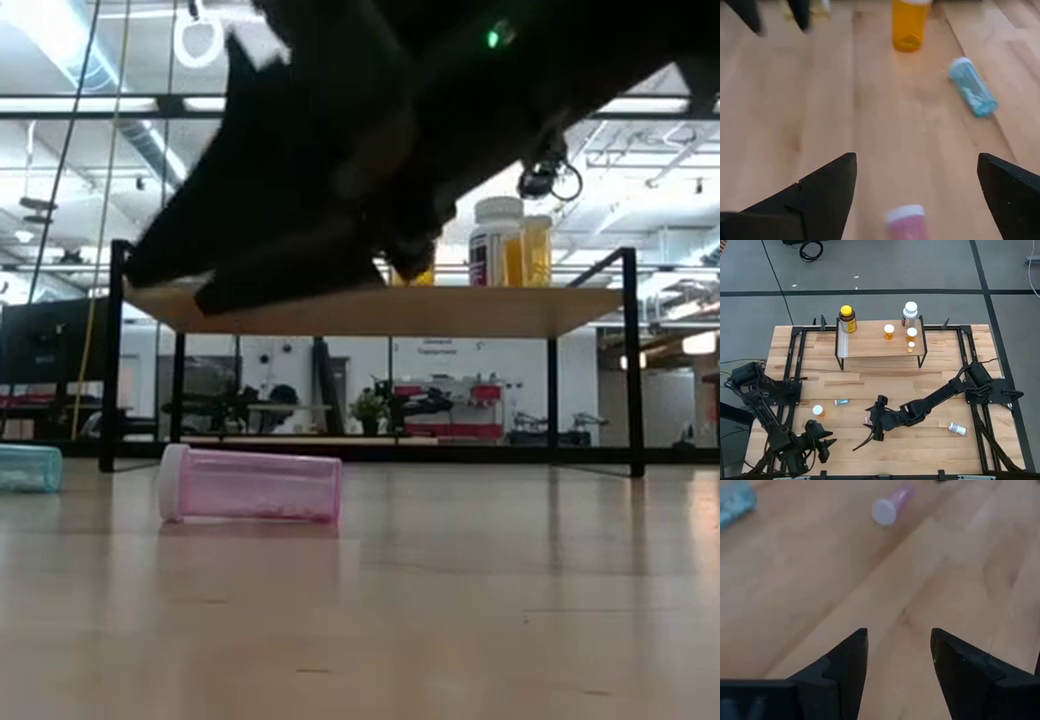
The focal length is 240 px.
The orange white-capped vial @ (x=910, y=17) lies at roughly 260 mm from the camera.
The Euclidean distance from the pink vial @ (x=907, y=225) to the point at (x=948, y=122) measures 108 mm.
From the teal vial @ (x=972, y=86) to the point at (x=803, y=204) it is 212 mm.
